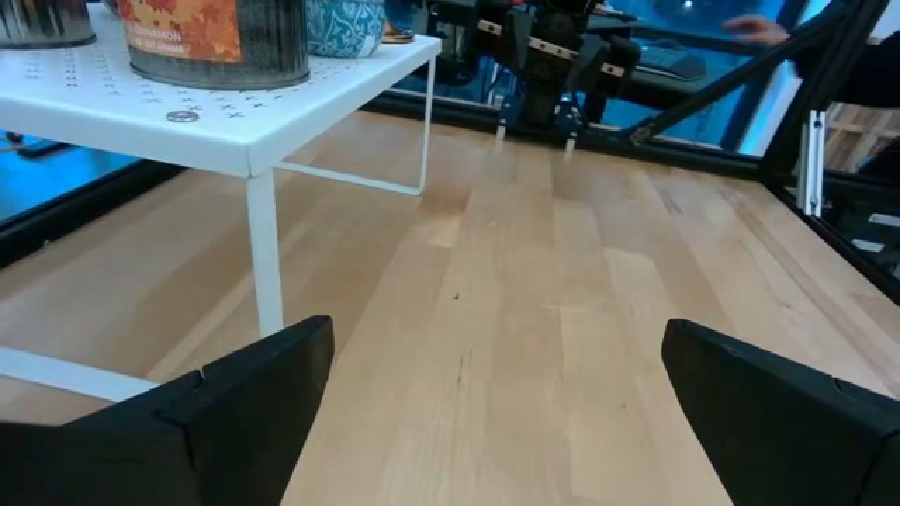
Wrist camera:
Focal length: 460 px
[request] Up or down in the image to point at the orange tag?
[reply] up
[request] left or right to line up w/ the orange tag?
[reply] left
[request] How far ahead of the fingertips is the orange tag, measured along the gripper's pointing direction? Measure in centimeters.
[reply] 9.7cm
